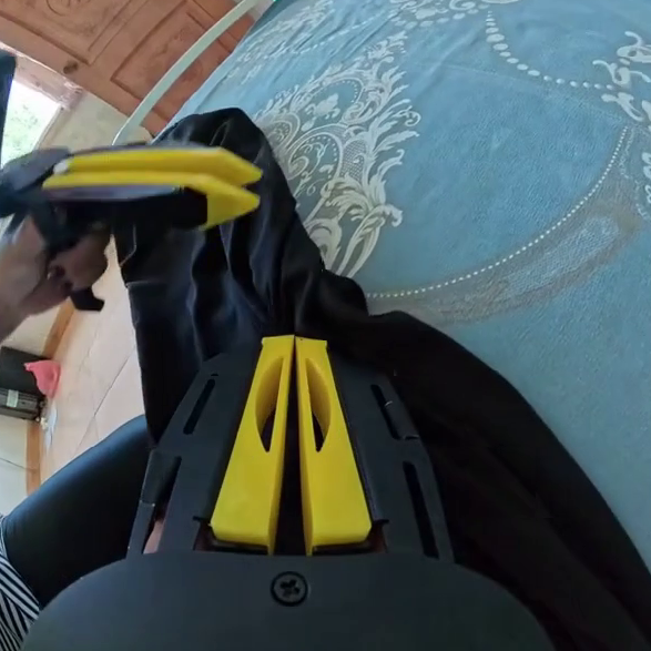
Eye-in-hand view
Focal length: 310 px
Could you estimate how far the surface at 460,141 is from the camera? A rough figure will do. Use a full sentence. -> The distance between the lens and the surface at 460,141 is 183 mm.
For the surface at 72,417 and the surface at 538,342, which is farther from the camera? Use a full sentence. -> Looking at the surface at 72,417 and the surface at 538,342, the one further back is the surface at 72,417.
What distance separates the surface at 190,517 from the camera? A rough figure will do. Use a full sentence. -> The z-distance from the camera to the surface at 190,517 is 54 mm.
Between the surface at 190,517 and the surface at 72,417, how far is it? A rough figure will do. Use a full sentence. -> distance from the surface at 72,417 to the surface at 190,517 is roughly 2349 mm
